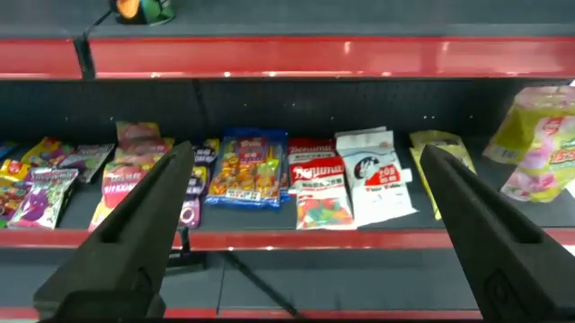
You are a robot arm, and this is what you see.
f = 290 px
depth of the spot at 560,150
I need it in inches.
about 22 inches
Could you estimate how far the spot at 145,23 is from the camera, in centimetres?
about 31 centimetres
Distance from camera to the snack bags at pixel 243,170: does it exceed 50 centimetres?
yes
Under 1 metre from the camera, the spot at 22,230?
yes
